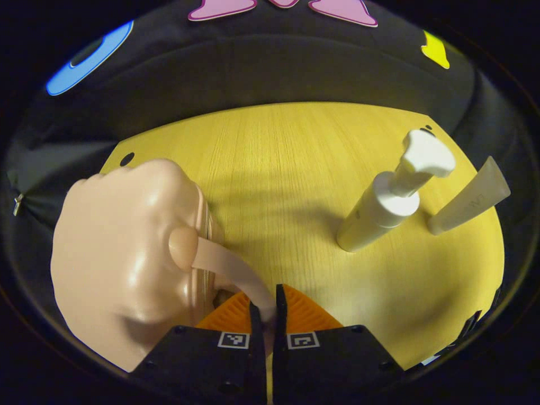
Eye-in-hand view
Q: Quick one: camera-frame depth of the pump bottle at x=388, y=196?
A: About 11.1 cm.
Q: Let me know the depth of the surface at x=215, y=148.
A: Roughly 37.1 cm.
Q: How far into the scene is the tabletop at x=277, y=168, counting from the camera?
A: 31.9 cm.
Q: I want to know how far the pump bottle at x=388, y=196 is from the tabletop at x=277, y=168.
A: I get 22.9 cm.
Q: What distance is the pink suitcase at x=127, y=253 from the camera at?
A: It's roughly 8.3 cm from the lens.
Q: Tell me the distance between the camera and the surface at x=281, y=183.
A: Around 30.1 cm.
